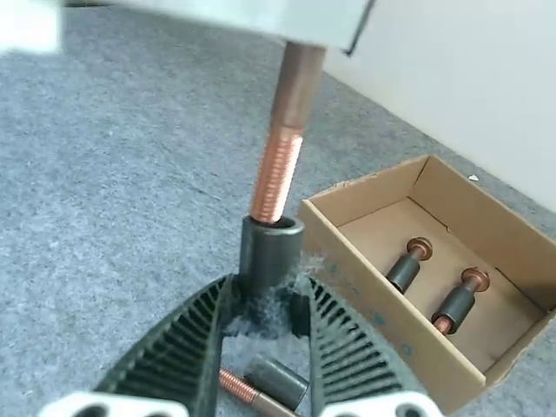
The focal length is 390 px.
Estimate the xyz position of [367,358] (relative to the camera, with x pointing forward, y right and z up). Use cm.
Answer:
(8.8, 1.8, -3.3)

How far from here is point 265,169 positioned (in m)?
0.11

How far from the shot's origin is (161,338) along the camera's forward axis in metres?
0.09

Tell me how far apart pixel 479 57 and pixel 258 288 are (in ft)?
1.38

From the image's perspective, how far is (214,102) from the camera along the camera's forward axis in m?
0.45

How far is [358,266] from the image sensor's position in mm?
246

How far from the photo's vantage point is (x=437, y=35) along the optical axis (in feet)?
1.46

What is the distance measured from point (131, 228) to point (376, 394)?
0.826 feet

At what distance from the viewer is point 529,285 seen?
1.026 ft

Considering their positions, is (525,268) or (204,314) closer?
(204,314)

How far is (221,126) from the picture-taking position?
1.368 feet

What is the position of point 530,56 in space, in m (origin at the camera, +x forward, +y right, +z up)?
(0.389, 0.240, 0.151)

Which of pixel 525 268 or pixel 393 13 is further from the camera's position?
pixel 393 13

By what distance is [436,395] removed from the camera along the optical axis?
225 millimetres

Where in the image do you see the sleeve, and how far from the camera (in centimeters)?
(271, 248), 10.7 centimeters

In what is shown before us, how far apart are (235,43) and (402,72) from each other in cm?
25.3

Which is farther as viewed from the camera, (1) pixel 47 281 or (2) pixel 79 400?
(1) pixel 47 281

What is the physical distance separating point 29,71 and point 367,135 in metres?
0.38
